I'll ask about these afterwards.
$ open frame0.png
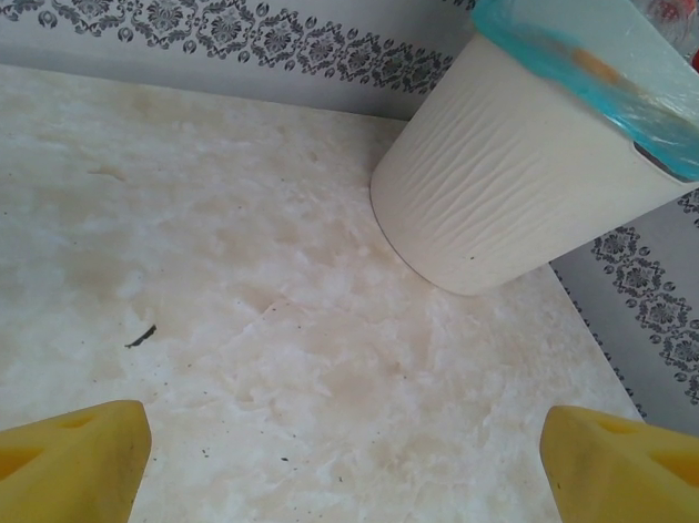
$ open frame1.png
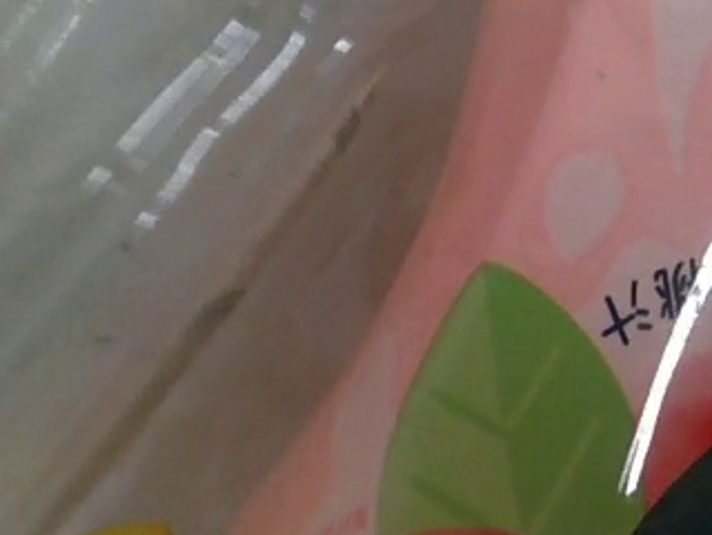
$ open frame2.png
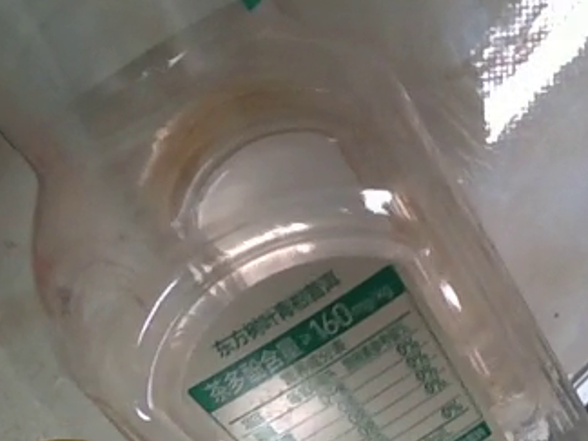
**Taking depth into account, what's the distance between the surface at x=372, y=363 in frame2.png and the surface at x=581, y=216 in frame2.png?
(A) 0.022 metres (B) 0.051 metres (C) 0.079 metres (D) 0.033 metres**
(C)

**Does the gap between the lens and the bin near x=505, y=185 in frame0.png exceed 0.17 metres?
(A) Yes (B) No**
(A)

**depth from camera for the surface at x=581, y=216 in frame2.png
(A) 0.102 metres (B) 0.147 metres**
(B)

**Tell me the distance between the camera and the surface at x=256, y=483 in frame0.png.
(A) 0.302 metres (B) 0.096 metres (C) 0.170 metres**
(A)

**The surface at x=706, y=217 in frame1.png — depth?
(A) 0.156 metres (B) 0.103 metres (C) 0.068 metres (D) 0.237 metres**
(C)

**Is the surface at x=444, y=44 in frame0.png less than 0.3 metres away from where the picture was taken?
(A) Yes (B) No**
(B)

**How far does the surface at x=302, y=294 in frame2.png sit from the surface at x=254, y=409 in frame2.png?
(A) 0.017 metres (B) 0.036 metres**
(A)

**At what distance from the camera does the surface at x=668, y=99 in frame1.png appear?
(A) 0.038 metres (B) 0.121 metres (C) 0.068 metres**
(C)

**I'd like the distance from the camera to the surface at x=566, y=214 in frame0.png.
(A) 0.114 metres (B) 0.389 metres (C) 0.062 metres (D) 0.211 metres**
(B)

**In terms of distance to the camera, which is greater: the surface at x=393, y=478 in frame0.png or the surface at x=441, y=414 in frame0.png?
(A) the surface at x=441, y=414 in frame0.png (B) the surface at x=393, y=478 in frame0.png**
(A)

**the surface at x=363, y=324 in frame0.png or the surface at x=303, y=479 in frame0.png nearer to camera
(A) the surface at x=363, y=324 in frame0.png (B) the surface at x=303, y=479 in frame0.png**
(B)

